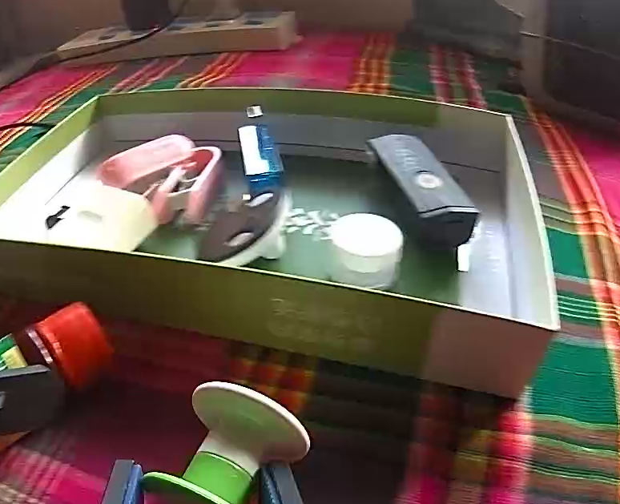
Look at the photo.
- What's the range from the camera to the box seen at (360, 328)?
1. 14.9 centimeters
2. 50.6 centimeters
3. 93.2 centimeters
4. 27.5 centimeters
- 1. 14.9 centimeters
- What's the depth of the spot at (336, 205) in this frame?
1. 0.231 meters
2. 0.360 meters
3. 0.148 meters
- 1. 0.231 meters
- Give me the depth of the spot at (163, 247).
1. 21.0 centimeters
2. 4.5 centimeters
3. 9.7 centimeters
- 1. 21.0 centimeters
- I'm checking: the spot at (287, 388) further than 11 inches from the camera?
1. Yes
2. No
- 2. No
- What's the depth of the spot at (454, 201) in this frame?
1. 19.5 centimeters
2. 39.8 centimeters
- 1. 19.5 centimeters
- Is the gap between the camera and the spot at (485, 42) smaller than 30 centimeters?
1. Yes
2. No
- 2. No
